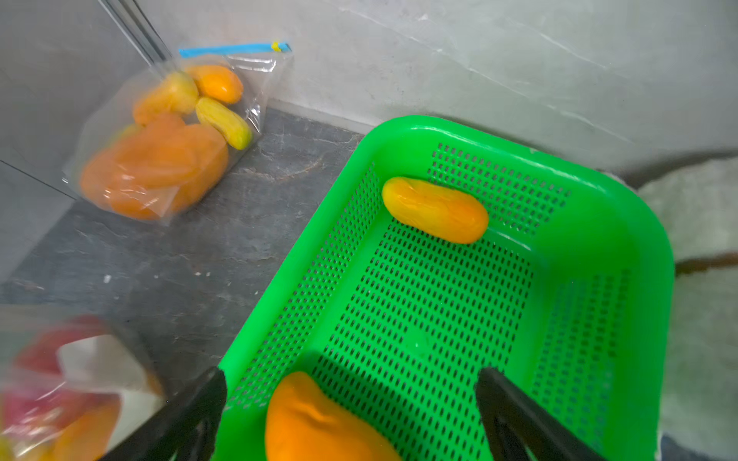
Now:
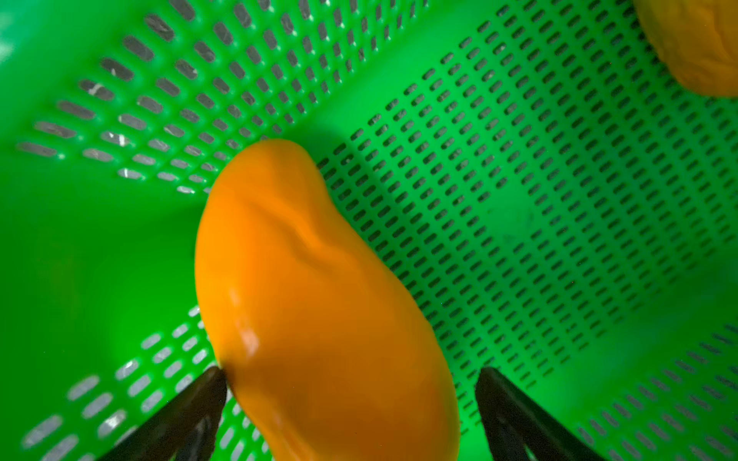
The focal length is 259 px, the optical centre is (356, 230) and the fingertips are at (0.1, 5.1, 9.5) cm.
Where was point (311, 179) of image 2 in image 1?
[309, 389]
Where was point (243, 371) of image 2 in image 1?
out of view
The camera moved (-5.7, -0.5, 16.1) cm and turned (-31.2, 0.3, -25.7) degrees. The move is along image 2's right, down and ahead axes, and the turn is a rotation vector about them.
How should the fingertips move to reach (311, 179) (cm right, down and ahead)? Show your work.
Same point in image 1: (309, 389)
Lens distortion: small, but non-square pixels can throw off triangulation
Depth by eye ~ 11.3 cm
Right of the camera = (x - centre x) * depth / focal length = (311 - 356) * 11.3 / 259 = -2.0 cm
Down from the camera = (y - centre y) * depth / focal length = (179 - 230) * 11.3 / 259 = -2.2 cm
Offset = (right, down, depth) - fingertips = (-2.0, -2.2, 11.3) - (0.1, 5.1, 9.5) = (-2.1, -7.3, 1.8) cm
If I closed now, would that point be between the fingertips? no
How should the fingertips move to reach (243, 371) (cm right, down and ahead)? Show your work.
Same point in image 1: out of view, so can't triangulate
Depth by eye ~ 8.9 cm
Right of the camera ~ -3.9 cm
Down from the camera ~ 4.5 cm
Offset = (right, down, depth) - fingertips = (-3.9, 4.5, 8.9) - (0.1, 5.1, 9.5) = (-4.0, -0.6, -0.6) cm
If I closed now, would that point be between the fingertips? maybe
